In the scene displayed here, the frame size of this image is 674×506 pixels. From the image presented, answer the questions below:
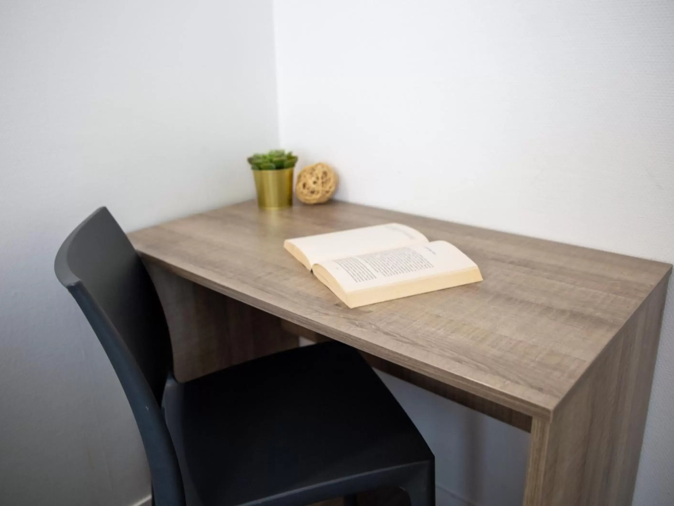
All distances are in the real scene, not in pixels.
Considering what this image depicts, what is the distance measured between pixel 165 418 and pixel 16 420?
0.38 metres

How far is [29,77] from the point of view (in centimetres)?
102

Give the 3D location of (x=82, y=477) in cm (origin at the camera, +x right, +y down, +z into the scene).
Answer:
(-56, 50, 124)

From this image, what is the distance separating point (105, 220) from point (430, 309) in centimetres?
59

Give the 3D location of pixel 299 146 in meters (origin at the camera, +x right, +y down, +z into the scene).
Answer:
(-0.10, -0.28, 1.50)

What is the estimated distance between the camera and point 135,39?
46.1 inches

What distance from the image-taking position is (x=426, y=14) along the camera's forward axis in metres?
1.15

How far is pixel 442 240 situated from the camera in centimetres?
108

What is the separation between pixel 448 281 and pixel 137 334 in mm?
506

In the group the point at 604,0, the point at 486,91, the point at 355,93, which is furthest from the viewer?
the point at 355,93

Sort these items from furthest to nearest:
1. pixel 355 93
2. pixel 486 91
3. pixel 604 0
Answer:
pixel 355 93
pixel 486 91
pixel 604 0

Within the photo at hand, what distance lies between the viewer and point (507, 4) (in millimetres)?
1035

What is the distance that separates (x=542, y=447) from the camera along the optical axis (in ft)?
2.06

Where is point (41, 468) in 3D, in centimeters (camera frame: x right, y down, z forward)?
(-62, 45, 117)

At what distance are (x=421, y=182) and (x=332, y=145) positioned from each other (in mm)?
277

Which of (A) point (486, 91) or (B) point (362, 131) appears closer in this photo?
(A) point (486, 91)

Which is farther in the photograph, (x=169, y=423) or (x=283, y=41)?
(x=283, y=41)

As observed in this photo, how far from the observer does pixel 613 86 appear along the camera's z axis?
0.95 m

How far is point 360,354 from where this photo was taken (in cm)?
113

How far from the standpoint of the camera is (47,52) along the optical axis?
1037mm

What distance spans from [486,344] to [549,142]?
19.6 inches

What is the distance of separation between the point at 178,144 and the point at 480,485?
3.50 feet

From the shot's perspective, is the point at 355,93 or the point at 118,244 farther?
the point at 355,93
